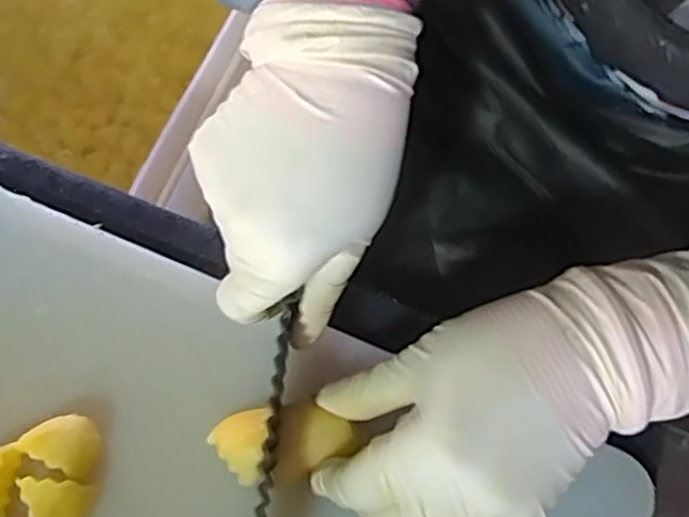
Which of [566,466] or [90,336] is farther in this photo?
[90,336]

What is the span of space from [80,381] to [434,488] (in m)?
0.165

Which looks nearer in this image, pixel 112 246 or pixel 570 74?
pixel 112 246

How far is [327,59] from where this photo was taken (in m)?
0.253

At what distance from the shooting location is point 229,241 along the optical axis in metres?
0.272

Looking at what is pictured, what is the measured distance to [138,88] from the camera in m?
0.932

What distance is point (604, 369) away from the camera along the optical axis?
25.6 cm

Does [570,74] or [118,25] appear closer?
[570,74]

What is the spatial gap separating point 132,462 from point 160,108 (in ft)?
2.355

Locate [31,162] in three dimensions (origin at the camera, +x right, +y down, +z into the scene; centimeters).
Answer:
(-16.5, -5.1, 35.3)

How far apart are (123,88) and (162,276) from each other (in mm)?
677

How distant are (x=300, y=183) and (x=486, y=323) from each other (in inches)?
3.35

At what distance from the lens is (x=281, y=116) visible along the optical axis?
26.0cm

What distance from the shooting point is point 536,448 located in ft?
0.820

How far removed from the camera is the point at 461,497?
0.821ft

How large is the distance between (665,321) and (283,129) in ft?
0.482

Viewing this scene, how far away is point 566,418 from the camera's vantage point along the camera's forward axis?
0.830 feet

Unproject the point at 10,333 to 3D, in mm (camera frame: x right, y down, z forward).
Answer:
(-155, 35, 309)

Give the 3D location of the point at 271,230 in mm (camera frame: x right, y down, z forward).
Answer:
(-28, -10, 261)

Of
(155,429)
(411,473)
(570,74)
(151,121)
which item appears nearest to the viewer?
(411,473)

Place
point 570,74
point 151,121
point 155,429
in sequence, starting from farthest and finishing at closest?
point 151,121
point 570,74
point 155,429

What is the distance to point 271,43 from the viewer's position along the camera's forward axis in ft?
0.861

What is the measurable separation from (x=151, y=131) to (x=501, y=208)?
64.8cm
